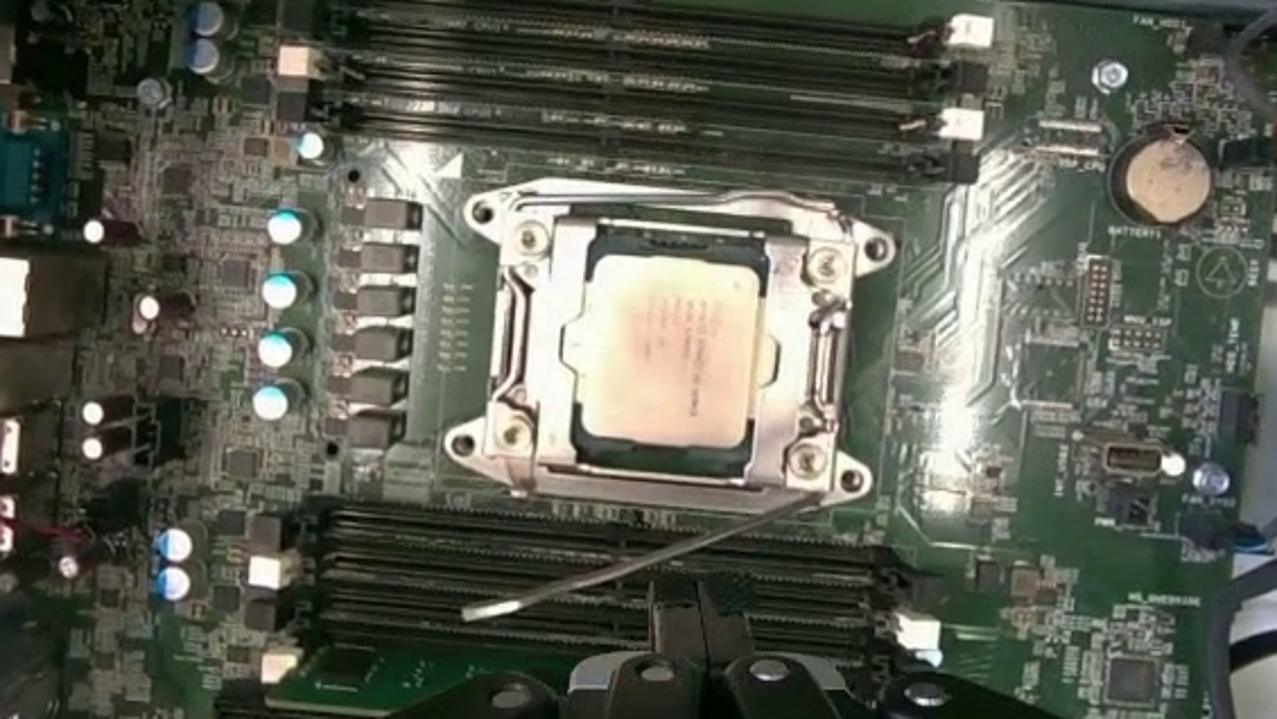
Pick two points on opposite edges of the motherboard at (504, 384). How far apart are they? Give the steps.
Actual size ≈ 28.9 cm
Endpoints: (77, 355), (1254, 437)
Apparent size = √((1254 - 77)² + (437 - 355)²) = 1180 px
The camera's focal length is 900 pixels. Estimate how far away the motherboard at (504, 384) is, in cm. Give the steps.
Distance from the camera = focal length · actual size / apparent size = 900 · 28.9 / 1180 = 22.0 cm
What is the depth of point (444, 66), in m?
0.216
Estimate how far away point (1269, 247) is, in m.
0.219
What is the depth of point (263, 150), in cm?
21.7
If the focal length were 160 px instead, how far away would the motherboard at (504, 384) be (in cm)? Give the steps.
Distance from the camera = focal length · actual size / apparent size = 160 · 28.9 / 1180 = 3.9 cm
